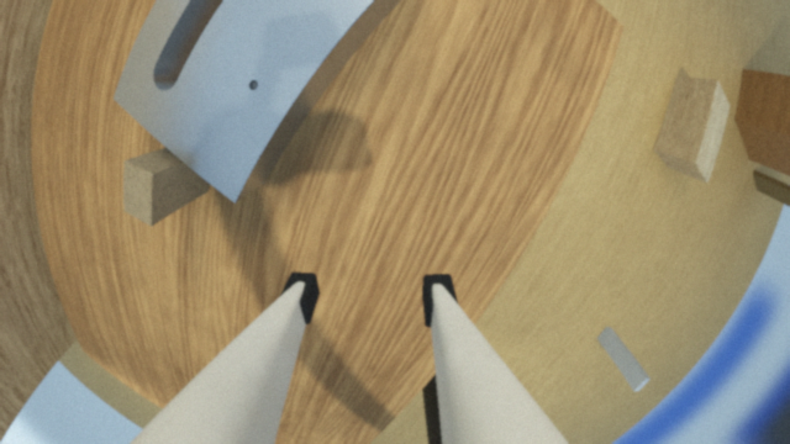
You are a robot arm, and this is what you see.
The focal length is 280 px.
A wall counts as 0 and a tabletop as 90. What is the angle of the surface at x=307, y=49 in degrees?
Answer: 90
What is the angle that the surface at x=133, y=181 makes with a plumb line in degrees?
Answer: 90
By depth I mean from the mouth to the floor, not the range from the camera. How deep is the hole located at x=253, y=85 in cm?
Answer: 0.5
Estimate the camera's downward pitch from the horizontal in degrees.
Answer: 67
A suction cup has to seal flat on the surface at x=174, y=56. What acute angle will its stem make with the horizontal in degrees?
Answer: 0
